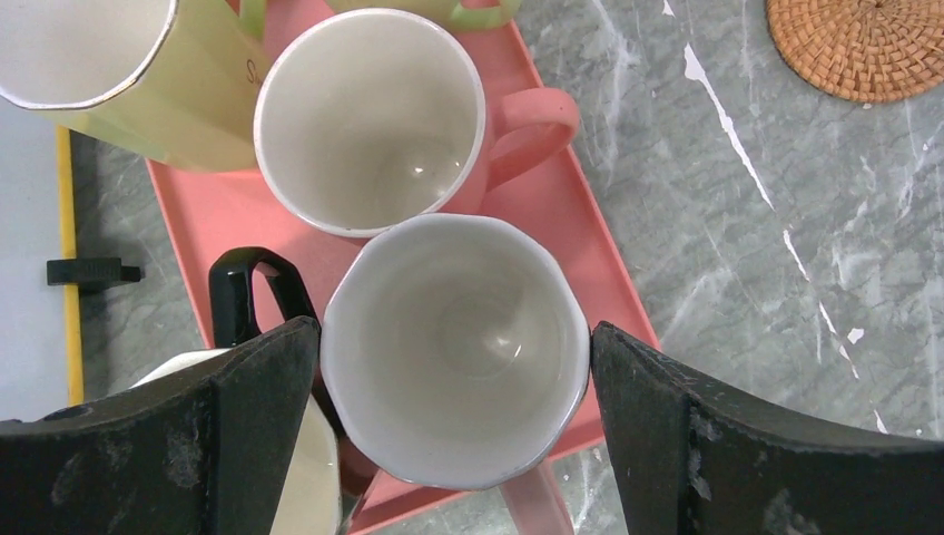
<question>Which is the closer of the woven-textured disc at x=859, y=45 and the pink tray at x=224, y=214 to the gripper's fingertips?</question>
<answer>The pink tray</answer>
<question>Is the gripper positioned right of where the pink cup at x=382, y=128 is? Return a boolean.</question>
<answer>True</answer>
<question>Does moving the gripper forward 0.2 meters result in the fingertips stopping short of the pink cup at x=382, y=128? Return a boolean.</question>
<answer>False</answer>
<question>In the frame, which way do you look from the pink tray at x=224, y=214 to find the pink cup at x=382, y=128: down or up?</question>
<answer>Up</answer>
